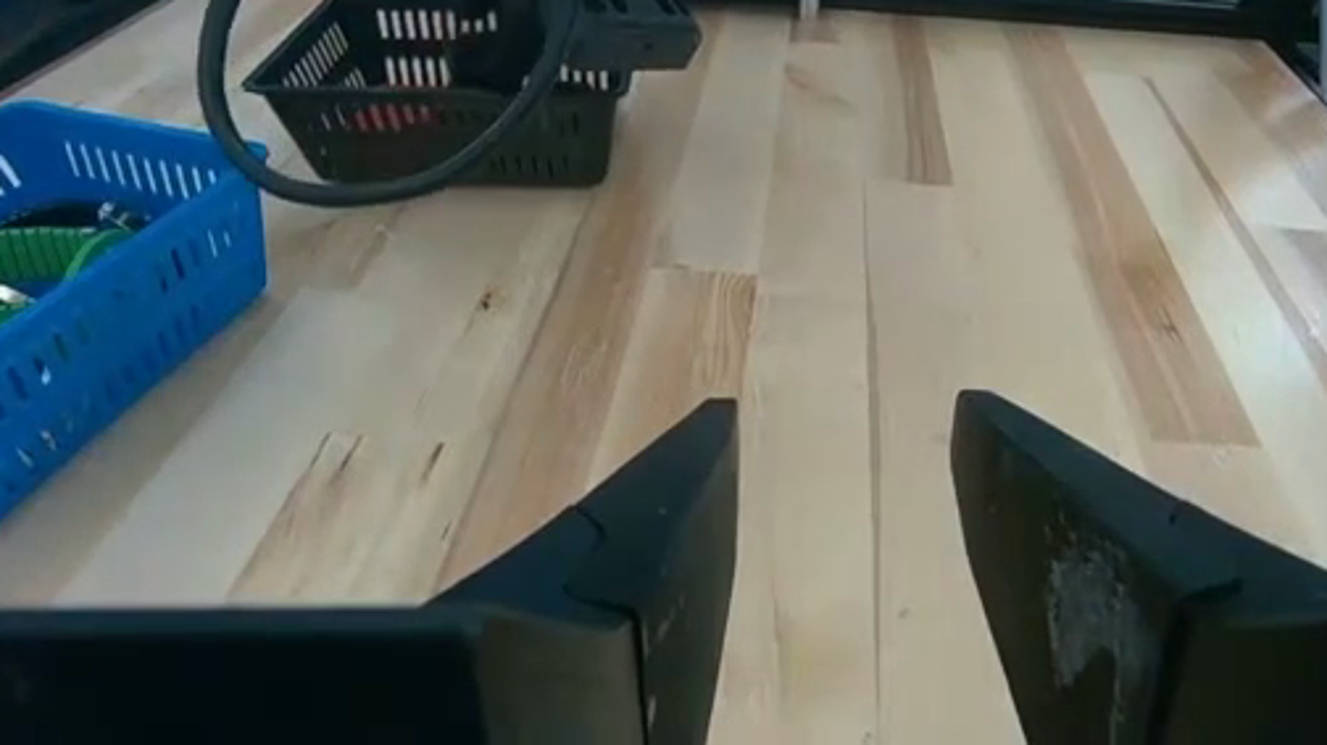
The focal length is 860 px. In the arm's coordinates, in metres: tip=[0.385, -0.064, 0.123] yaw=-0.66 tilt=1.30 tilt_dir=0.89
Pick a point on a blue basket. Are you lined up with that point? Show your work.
Blue basket: at (48, 377)
Going straight down, the gripper lands: below the image
Offset right in the image ~ -0.212 m
Offset up in the image ~ 0.101 m
Image right, in the arm's axes = (cos(yaw), sin(yaw)) = (cos(-0.66), sin(-0.66)) = (0.790, -0.613)
Image up, in the arm's axes = (-sin(yaw), cos(yaw)) = (0.613, 0.790)
Move = offset right * image right + offset up * image up = -0.212 * (0.790, -0.613) + 0.101 * (0.613, 0.790) = (-0.106, 0.210) m
Target = tip + move = (0.385, -0.064) + (-0.106, 0.210) = (0.279, 0.146) m
Length of the move = sqrt((-0.106)**2 + 0.210**2) = 0.235 m
Lined up (within 0.02 m)? 0.235 >= 0.02, so no
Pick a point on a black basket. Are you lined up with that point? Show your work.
Black basket: at (369, 96)
Going straight down, the gripper lands: below the image
Offset right in the image ~ -0.172 m
Offset up in the image ~ 0.245 m
Image right, in the arm's axes = (cos(yaw), sin(yaw)) = (cos(-0.66), sin(-0.66)) = (0.790, -0.613)
Image up, in the arm's axes = (-sin(yaw), cos(yaw)) = (0.613, 0.790)
Move = offset right * image right + offset up * image up = -0.172 * (0.790, -0.613) + 0.245 * (0.613, 0.790) = (0.014, 0.299) m
Target = tip + move = (0.385, -0.064) + (0.014, 0.299) = (0.399, 0.235) m
Length of the move = sqrt(0.014**2 + 0.299**2) = 0.299 m
Lined up (within 0.02 m)? 0.299 >= 0.02, so no
